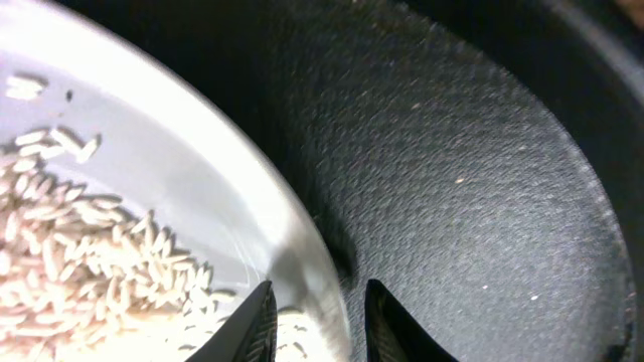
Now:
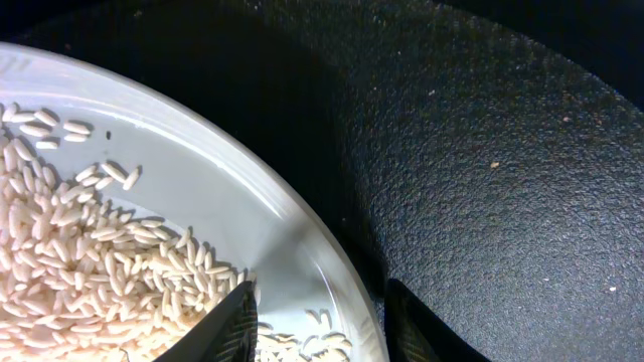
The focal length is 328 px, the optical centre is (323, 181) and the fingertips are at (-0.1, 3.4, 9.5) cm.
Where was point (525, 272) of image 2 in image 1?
[469, 279]
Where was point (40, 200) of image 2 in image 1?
out of view
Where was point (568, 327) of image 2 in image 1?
[495, 329]
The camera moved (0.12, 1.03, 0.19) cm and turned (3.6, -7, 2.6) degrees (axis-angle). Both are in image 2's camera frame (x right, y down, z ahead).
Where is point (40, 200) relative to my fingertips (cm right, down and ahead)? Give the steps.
In image 1: out of view, so can't triangulate
Depth ≈ 8.6 cm
Right of the camera = (x - centre x) · depth / focal length = (40 - 323) · 8.6 / 328 = -7.4 cm
Down from the camera = (y - centre y) · depth / focal length = (200 - 181) · 8.6 / 328 = 0.5 cm
Offset = (right, down, depth) - fingertips = (-7.4, 0.5, 8.6) - (-0.1, 3.4, 9.5) = (-7.3, -2.9, -0.9) cm
Would the fingertips close on that exact spot? no
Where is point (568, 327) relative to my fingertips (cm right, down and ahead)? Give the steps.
In image 1: (495, 329)
Lens distortion: small
Corrected for the turn = (495, 329) rotated by (-3.6, 7, -2.6) degrees = (565, 358)
Parallax in y = 358 - 327 = 31 px
Pixels from centre = 358 - 181 = 177 px
Depth = (focal length · move down - pixels from centre · move ahead) / parallax = (328 · 1.03 - 177 · 0.19) / 31 = (337.84 - 33.63) / 31 = 304.21 / 31 = 9.8 cm
Right of the camera = (x - centre x) · depth / focal length = (568 - 323) · 9.8 / 328 = 7.3 cm
Down from the camera = (y - centre y) · depth / focal length = (327 - 181) · 9.8 / 328 = 4.4 cm
Offset = (right, down, depth) - fingertips = (7.3, 4.4, 9.8) - (-0.1, 3.4, 9.5) = (7.4, 1.0, 0.3) cm
Would the fingertips close on that exact spot? no
